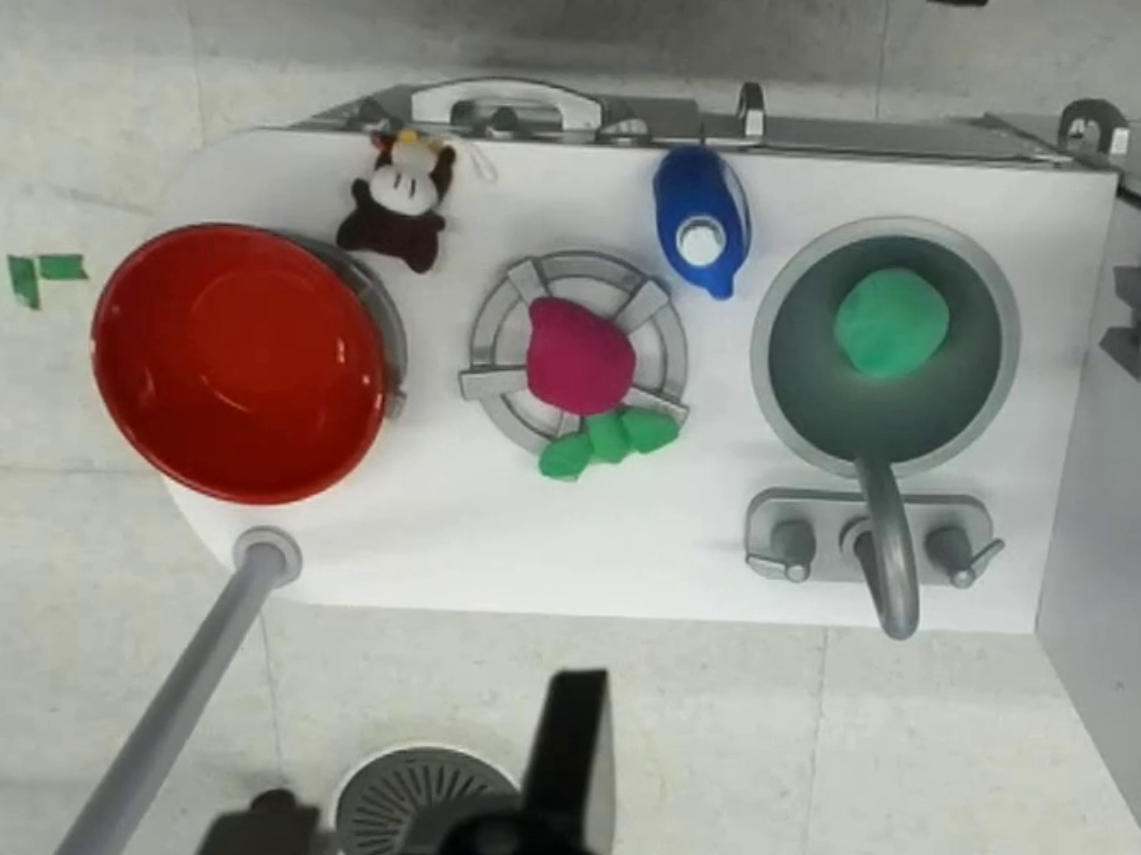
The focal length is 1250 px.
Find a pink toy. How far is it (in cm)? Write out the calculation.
Pixel: (577, 357)
Edges: (527, 353), (635, 363)
Span in the image = sqrt((635 - 527)^2 + (363 - 353)^2) = 108 px
Actual span: about 6.1 cm
Depth = focal length * actual span / span in the image = 1250 * 6.1 / 108 = 70.6 cm
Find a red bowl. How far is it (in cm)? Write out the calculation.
Pixel: (240, 362)
Edges: (205, 495), (278, 233)
Span in the image = sqrt((278 - 205)^2 + (495 - 233)^2) = 272 px
Actual span: about 15.4 cm
Depth = focal length * actual span / span in the image = 1250 * 15.4 / 272 = 70.8 cm
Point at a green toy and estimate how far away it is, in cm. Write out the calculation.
Pixel: (895, 322)
Edges: (851, 363), (930, 284)
Span in the image = sqrt((930 - 851)^2 + (363 - 284)^2) = 112 px
Actual span: about 6.4 cm
Depth = focal length * actual span / span in the image = 1250 * 6.4 / 112 = 71.4 cm
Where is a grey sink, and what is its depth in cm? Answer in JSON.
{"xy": [774, 403], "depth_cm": 76.2}
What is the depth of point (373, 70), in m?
1.096
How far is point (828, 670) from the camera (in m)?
1.281
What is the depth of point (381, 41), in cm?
108.8
